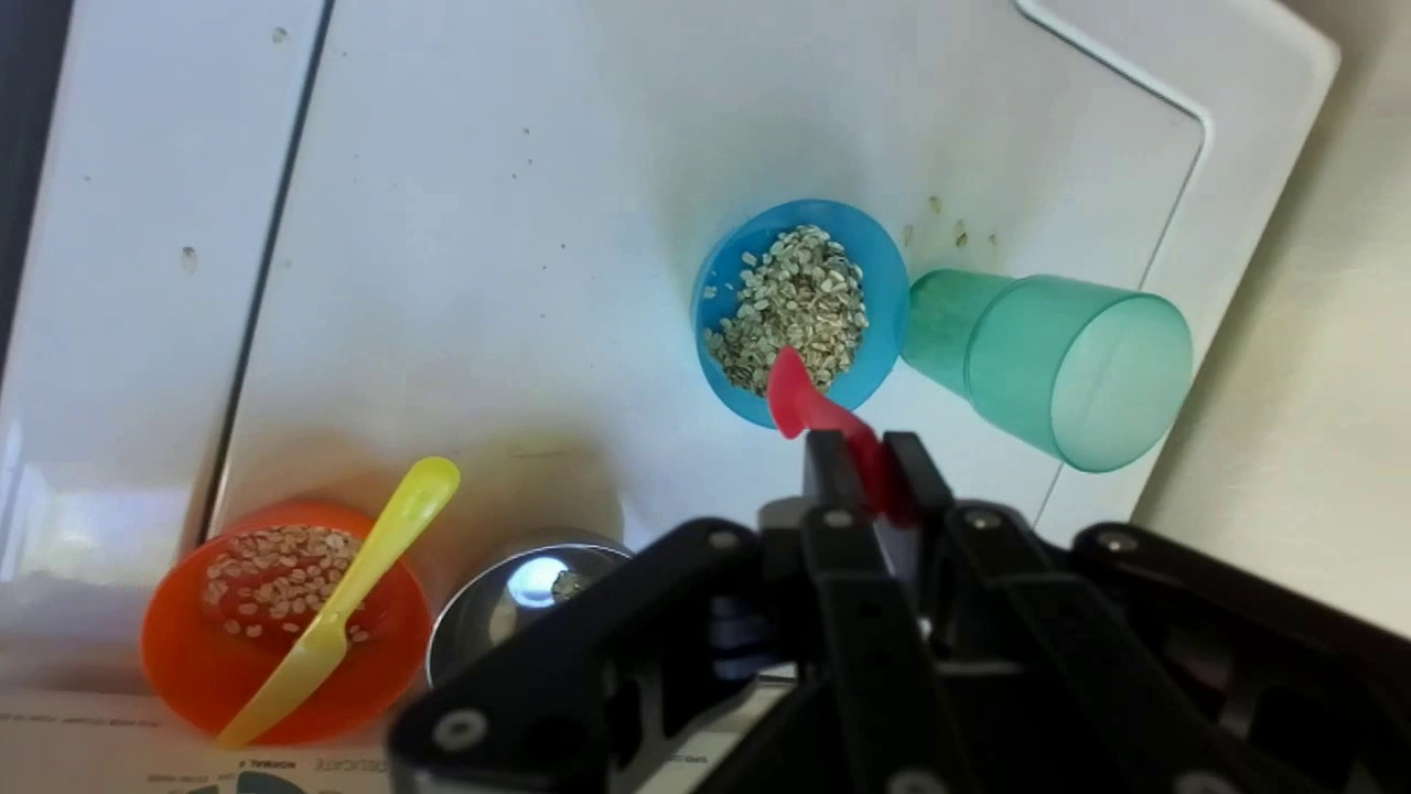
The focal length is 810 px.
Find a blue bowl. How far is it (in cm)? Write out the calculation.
Pixel: (890, 320)
Edges: (695, 334), (908, 286)
Apparent size = √((908 − 695)² + (334 − 286)²) = 218 px
True size ≈ 12.2 cm
Depth = focal length × true size ÷ apparent size = 810 × 12.2 ÷ 218 = 45.3 cm
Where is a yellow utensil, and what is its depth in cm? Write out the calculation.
Pixel: (331, 618)
Edges: (247, 743), (450, 460)
Apparent size = √((450 − 247)² + (743 − 460)²) = 348 px
True size ≈ 16.5 cm
Depth = focal length × true size ÷ apparent size = 810 × 16.5 ÷ 348 = 38.4 cm
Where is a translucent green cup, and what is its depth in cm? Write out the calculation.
Pixel: (1024, 341)
Edges: (904, 343), (1185, 395)
Apparent size = √((1185 − 904)² + (395 − 343)²) = 286 px
True size ≈ 14.2 cm
Depth = focal length × true size ÷ apparent size = 810 × 14.2 ÷ 286 = 40.2 cm
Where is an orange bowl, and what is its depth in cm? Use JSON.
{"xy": [178, 650], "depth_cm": 36.7}
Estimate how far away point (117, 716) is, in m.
0.36
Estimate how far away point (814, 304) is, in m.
0.44
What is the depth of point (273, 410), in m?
0.38
